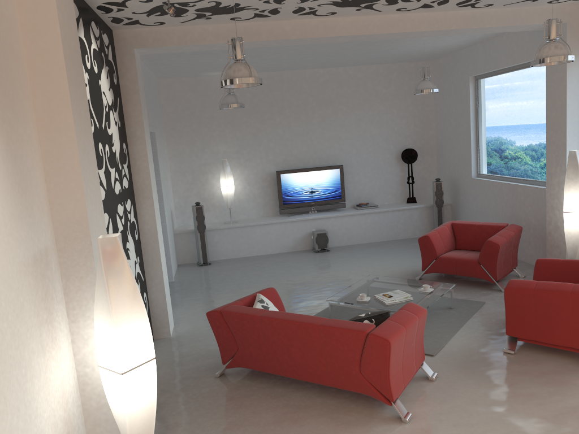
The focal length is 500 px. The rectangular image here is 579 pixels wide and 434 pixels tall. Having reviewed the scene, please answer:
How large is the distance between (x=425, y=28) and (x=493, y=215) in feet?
13.0

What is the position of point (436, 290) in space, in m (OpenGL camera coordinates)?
(1.73, -0.87, -5.90)

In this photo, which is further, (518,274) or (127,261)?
(518,274)

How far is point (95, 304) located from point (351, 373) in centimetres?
211

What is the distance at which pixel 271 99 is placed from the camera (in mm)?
9918

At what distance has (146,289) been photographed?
18.9 ft

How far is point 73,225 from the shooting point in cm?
290

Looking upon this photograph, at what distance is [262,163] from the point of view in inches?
397

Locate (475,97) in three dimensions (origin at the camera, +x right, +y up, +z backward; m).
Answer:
(3.32, 2.13, -8.93)

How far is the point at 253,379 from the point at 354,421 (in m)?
1.19

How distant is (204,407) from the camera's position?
429cm

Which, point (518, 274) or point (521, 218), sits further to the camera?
point (521, 218)

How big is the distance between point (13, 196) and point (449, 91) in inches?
348

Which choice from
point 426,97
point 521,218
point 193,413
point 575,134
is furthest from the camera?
point 426,97

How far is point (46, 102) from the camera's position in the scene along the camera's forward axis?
278 centimetres

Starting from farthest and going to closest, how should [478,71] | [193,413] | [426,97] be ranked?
[426,97], [478,71], [193,413]

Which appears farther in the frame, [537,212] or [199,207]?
[199,207]

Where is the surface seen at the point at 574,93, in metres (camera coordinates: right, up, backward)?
(3.53, 1.53, -6.21)

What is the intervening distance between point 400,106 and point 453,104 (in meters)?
1.12

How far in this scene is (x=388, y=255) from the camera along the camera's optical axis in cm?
891

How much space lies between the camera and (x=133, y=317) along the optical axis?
2.73m

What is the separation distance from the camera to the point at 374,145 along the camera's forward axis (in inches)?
408

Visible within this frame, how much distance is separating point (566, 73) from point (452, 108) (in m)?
3.51
